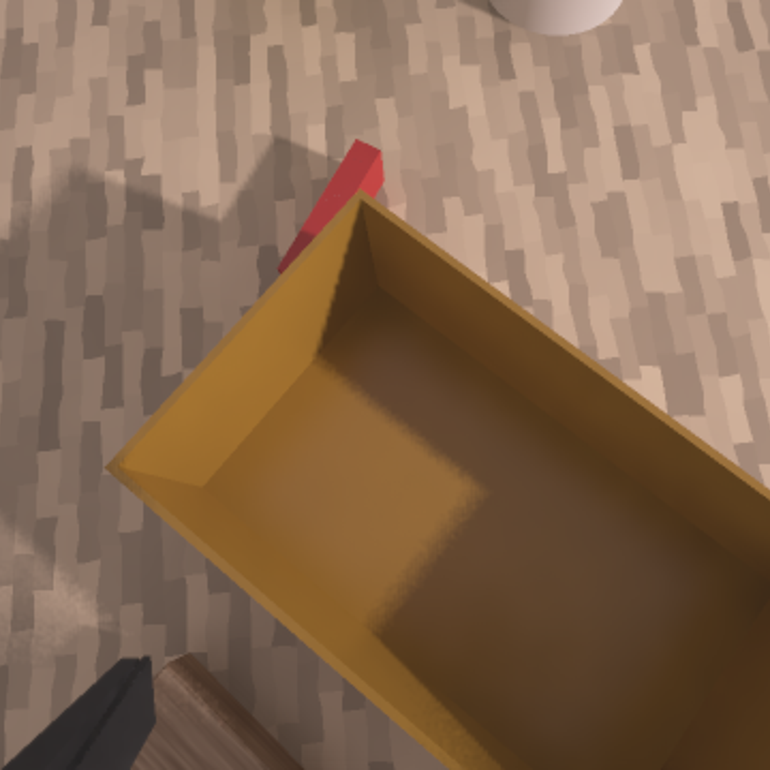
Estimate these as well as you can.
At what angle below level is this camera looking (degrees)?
Approx. 76°.
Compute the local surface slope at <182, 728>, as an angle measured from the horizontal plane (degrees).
Approx. 0°.
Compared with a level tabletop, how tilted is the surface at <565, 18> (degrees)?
Approx. 87°.
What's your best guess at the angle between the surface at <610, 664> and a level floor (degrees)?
Approx. 0°.
